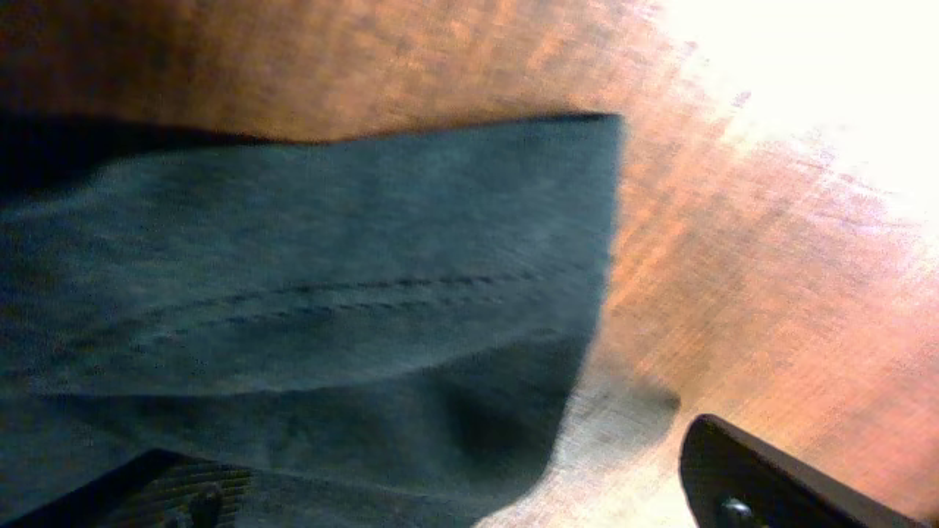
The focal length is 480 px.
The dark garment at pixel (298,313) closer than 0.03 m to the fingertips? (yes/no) No
